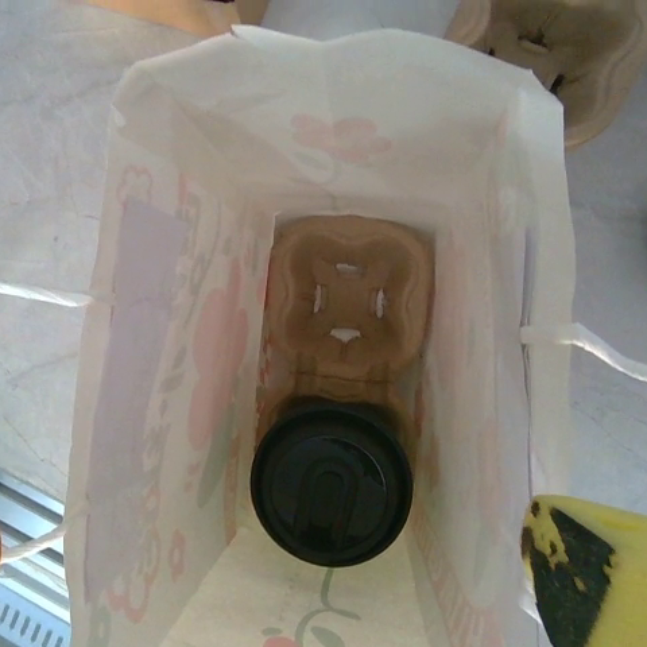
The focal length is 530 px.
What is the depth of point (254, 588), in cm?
27.1
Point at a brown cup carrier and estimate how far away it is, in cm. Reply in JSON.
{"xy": [348, 290], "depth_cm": 38.4}
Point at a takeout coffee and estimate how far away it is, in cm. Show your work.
Location: (332, 483)
Opposite edges: (331, 401), (331, 566)
Apparent size = 566 - 401 = 165 px
Physical size ≈ 8.7 cm
Distance = focal length * physical size / apparent size = 530 * 8.7 / 165 = 27.9 cm
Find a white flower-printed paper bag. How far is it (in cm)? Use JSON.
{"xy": [175, 337], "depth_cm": 21.9}
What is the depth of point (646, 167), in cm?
36.5
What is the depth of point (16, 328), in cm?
45.4
